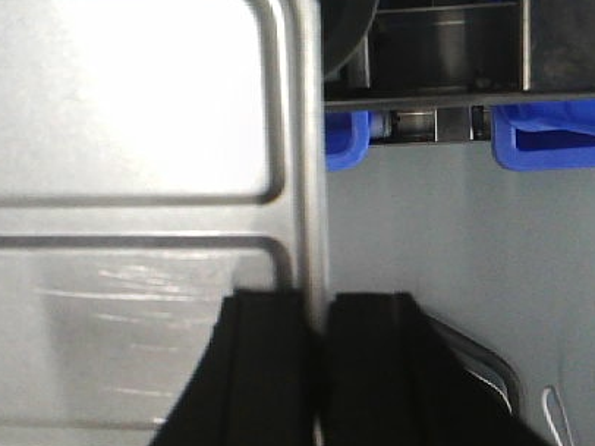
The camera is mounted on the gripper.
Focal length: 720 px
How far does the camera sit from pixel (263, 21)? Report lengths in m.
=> 0.124
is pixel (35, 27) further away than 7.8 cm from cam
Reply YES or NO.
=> YES.
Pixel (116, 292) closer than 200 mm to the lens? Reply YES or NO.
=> YES.
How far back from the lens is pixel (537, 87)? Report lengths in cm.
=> 23.7
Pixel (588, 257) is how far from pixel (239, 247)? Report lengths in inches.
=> 36.4
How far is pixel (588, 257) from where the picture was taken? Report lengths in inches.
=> 38.1
